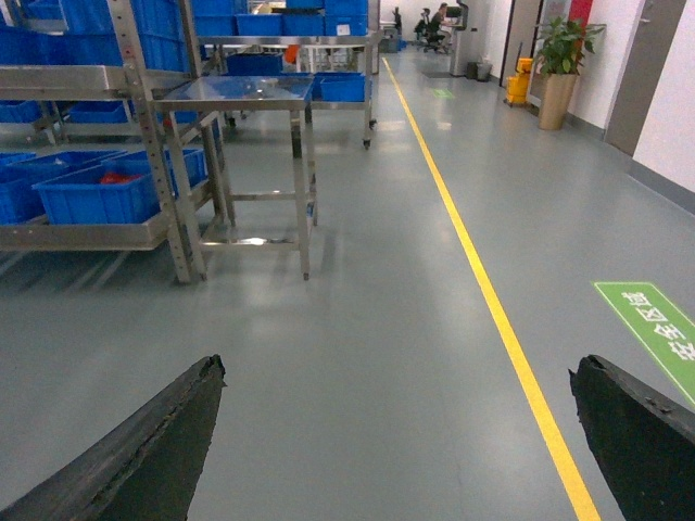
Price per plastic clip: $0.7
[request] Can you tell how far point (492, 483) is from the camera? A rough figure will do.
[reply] 4ft
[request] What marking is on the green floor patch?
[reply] It has white written characters on it.
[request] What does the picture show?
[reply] A workshop-like indoor space with a grey floor, metal racks holding blue bins on the left, a metal table, and a potted plant by the wall on the right, seen between two dark gripper fingers.
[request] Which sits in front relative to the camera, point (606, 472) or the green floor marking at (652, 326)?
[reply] point (606, 472)
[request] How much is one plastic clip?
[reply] $0.7
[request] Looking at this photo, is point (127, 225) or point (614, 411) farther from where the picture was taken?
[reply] point (127, 225)
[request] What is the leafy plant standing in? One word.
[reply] Pot
